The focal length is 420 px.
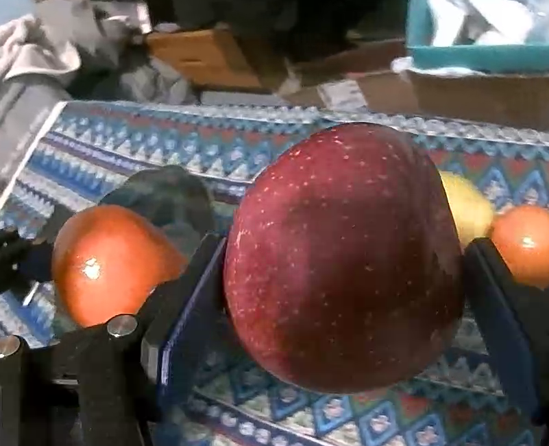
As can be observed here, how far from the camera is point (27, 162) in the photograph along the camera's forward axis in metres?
0.65

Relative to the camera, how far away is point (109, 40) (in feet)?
2.94

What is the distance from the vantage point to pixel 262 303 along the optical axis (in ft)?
0.32

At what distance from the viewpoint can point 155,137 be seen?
54.2cm

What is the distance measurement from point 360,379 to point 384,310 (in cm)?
2.1

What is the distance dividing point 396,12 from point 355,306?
86.1 cm

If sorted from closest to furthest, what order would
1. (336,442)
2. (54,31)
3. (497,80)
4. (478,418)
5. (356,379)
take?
1. (356,379)
2. (478,418)
3. (336,442)
4. (497,80)
5. (54,31)

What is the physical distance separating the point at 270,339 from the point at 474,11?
527 mm

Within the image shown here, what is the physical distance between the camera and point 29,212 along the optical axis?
0.62 m

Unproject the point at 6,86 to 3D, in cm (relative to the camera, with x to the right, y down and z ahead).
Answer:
(-50.5, -21.3, 63.8)

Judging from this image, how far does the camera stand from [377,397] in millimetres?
296

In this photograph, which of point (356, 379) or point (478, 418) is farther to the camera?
point (478, 418)

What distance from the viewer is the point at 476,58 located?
1.371 ft

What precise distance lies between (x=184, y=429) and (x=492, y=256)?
1.008ft

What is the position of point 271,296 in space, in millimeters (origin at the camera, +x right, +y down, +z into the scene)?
(-1, 17, 95)

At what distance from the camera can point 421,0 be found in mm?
493

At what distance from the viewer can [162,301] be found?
0.309 feet

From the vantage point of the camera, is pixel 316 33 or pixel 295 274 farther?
pixel 316 33

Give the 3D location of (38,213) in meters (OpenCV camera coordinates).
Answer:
(-0.380, 0.004, 0.607)

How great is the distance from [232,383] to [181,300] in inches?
10.25

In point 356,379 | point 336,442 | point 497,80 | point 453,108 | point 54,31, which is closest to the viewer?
point 356,379

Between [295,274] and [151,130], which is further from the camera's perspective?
[151,130]

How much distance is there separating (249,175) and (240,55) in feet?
1.89
